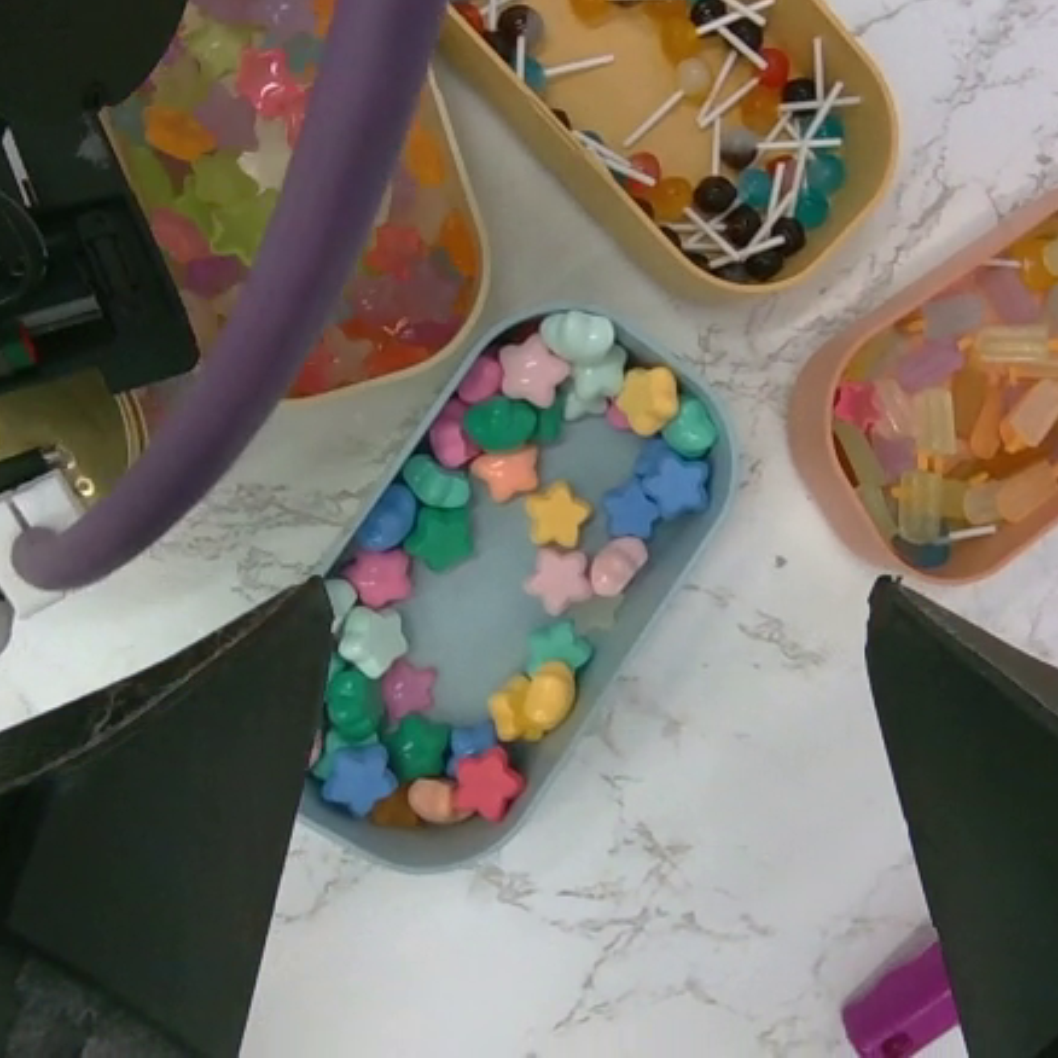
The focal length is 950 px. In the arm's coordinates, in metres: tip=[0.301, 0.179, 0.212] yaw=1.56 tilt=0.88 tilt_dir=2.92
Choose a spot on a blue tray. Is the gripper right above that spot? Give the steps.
Blue tray: at (472, 617)
Spot straight below the gripper: (468, 537)
Error right in the picture ≈ 0.003 m
Error up in the picture ≈ -0.030 m
Picture right, in the arm's axes = (cos(yaw), sin(yaw)) = (cos(1.56), sin(1.56)) = (0.011, 1.000)
Picture up, in the arm's axes = (-sin(yaw), cos(yaw)) = (-1.000, 0.011)
Move = error right × picture right + error up × picture up = 0.003 × (0.011, 1.000) + (-0.030) × (-1.000, 0.011) = (0.030, 0.003) m
New position = tip + move = (0.301, 0.179) + (0.030, 0.003) = (0.331, 0.182) m
Length of the move = √(0.030² + 0.003²) = 0.030 m
Lined up (within 0.02 m)? 0.030 ≥ 0.02, so no
